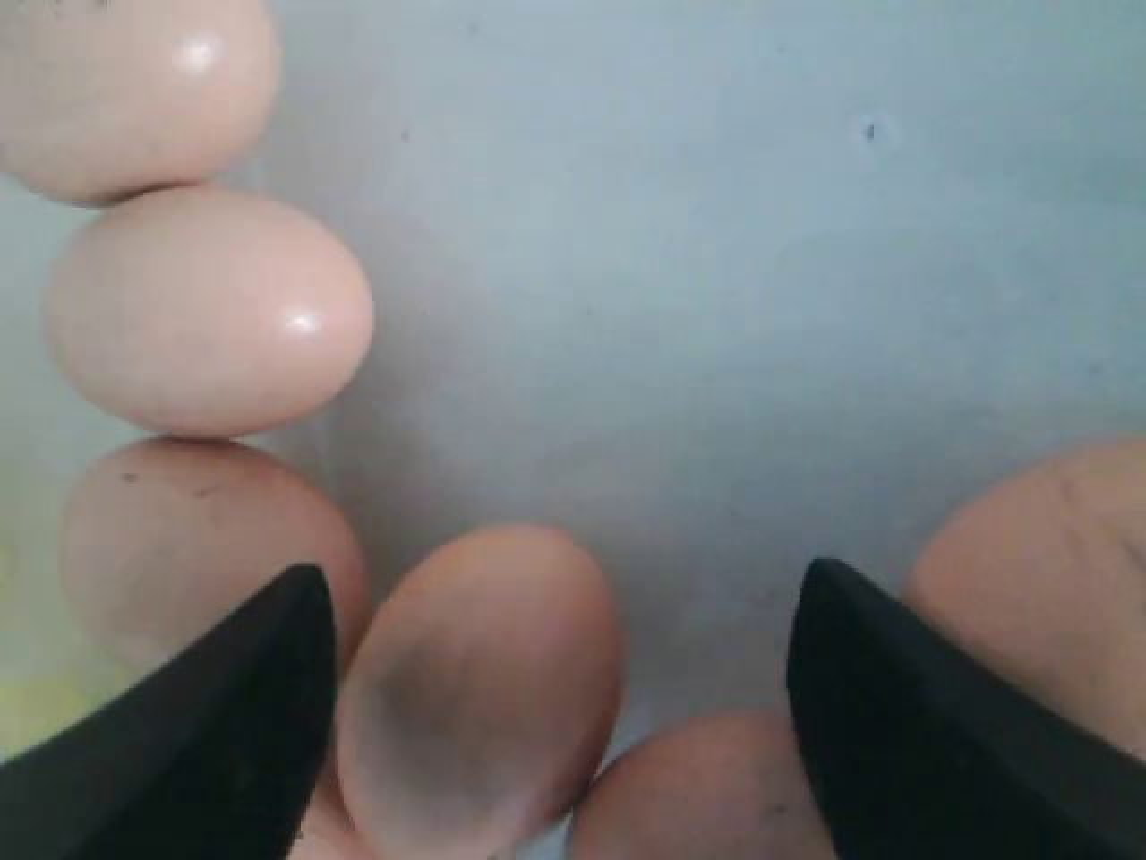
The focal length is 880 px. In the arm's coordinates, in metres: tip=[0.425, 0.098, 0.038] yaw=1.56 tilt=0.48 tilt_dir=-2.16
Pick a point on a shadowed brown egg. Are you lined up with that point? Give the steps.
Shadowed brown egg: pixel (713, 789)
Where the gripper would land: (566, 628)
Error right in the picture ≈ 0.023 m
Error up in the picture ≈ -0.014 m
Picture right, in the arm's axes = (cos(yaw), sin(yaw)) = (cos(1.56), sin(1.56)) = (0.011, 1.000)
Picture up, in the arm's axes = (-sin(yaw), cos(yaw)) = (-1.000, 0.011)
Move = error right × picture right + error up × picture up = 0.023 × (0.011, 1.000) + (-0.014) × (-1.000, 0.011) = (0.014, 0.023) m
Target = tip + move = (0.425, 0.098) + (0.014, 0.023) = (0.439, 0.121) m
Length of the move = √(0.014² + 0.023²) = 0.027 m
Lined up (within 0.02 m)? 0.027 ≥ 0.02, so no
